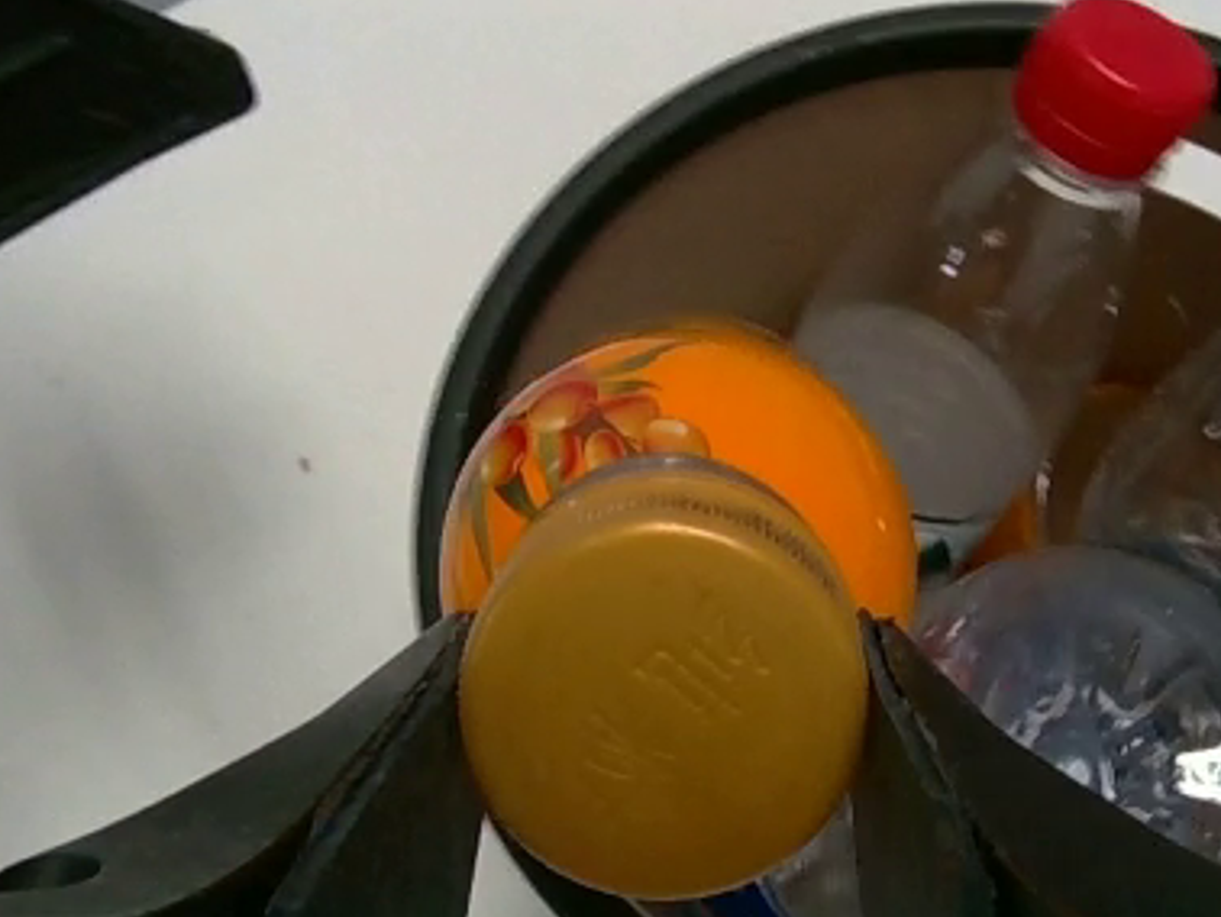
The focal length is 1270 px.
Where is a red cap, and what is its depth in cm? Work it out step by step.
Location: (1109, 82)
Edge pixels: (1035, 37), (1180, 133)
Size in the image = sqrt((1180 - 1035)^2 + (133 - 37)^2) = 174 px
Actual size ≈ 3.0 cm
Distance = focal length * actual size / size in the image = 1270 * 3.0 / 174 = 21.9 cm
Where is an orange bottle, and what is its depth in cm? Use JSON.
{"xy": [679, 515], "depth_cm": 11.9}
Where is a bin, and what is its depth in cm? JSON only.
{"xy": [715, 208], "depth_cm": 26.0}
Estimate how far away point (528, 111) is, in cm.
54.8
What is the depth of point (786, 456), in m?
0.157
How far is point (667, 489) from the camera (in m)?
0.125
